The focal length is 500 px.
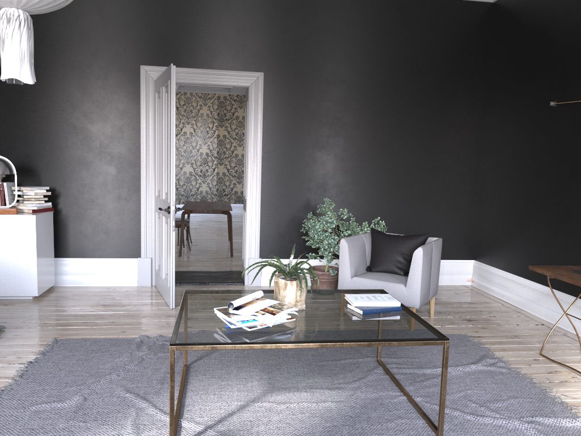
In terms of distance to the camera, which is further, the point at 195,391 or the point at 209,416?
the point at 195,391

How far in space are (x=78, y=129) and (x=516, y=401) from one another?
5056 mm

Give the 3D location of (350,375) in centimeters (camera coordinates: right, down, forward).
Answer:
(42, 103, 352)

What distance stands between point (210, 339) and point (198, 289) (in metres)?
3.41

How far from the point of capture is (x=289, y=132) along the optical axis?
6.00m

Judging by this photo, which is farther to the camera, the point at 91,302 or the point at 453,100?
the point at 453,100

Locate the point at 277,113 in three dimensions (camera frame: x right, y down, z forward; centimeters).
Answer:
(-16, -136, 595)

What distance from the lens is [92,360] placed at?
3642 millimetres

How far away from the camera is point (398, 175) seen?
6252 millimetres

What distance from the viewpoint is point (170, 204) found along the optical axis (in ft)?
16.1

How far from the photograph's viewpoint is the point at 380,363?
146 inches

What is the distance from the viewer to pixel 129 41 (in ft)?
18.5

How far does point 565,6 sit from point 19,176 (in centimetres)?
596

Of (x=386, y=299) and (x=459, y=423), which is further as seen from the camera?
(x=386, y=299)

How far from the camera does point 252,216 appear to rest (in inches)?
238

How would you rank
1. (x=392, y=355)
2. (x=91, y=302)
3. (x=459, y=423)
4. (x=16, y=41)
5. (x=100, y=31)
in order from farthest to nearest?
(x=100, y=31), (x=91, y=302), (x=392, y=355), (x=459, y=423), (x=16, y=41)

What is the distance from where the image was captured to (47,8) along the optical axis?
2.80 meters

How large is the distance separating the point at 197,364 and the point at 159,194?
256 cm

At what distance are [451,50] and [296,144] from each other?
2238mm

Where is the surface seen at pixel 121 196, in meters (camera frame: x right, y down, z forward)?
(-1.96, -0.36, 5.82)

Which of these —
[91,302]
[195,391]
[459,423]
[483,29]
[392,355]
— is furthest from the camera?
[483,29]

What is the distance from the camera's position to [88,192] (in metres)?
5.76

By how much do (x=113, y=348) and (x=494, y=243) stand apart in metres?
4.46
